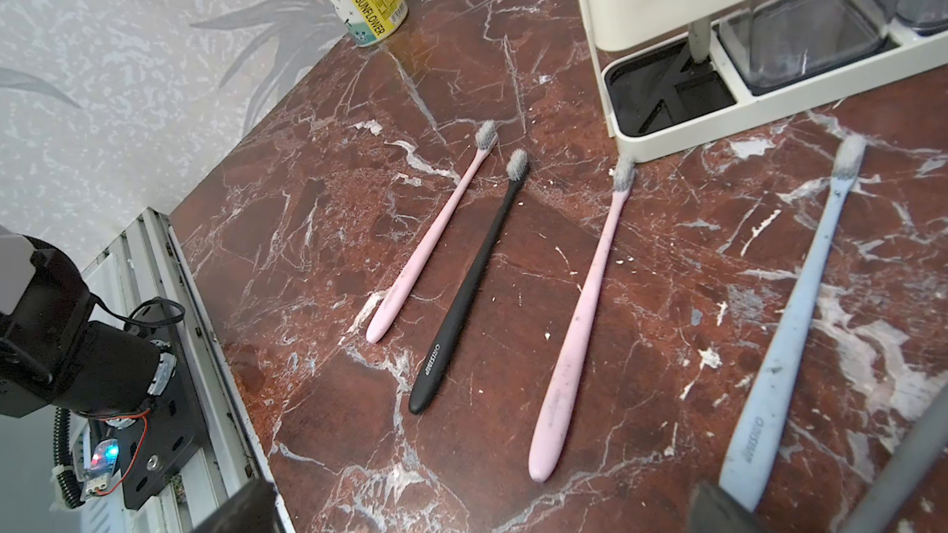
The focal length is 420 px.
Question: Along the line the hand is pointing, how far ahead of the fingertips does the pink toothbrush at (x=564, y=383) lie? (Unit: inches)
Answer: 4 in ahead.

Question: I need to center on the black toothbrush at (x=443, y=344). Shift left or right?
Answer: From what I can see, left.

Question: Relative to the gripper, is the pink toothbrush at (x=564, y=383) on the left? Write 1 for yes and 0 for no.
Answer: 0

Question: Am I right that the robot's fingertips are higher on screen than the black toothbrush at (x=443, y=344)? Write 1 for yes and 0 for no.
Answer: 0.

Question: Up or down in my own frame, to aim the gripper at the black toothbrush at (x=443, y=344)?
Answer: It's down.

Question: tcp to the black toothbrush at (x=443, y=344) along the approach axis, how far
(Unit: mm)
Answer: Approximately 150 mm.

